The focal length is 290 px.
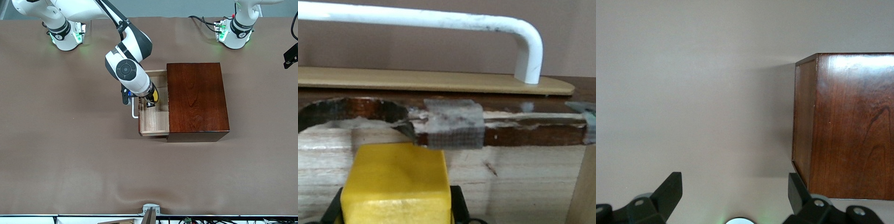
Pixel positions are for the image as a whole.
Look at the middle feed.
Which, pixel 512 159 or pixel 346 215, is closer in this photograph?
pixel 346 215

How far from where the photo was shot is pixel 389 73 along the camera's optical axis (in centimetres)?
13.0

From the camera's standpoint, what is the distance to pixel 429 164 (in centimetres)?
15.0

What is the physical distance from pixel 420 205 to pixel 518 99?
0.063 m

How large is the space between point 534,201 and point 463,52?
0.480 ft

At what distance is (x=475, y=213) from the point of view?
0.669ft

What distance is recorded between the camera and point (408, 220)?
128 mm

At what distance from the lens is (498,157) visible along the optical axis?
18.9 centimetres

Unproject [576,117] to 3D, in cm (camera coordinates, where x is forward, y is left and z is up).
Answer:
(11.3, -4.9, -0.2)

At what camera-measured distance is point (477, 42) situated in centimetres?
27.7

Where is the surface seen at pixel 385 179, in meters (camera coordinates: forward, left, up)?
(0.136, 0.030, -0.032)

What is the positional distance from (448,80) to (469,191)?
0.097m

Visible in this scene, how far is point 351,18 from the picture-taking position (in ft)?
0.356

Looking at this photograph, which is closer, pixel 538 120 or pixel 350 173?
pixel 538 120

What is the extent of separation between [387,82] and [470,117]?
0.122 ft

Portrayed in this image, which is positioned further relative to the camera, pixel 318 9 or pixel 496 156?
pixel 496 156

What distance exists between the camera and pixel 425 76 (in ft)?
0.425
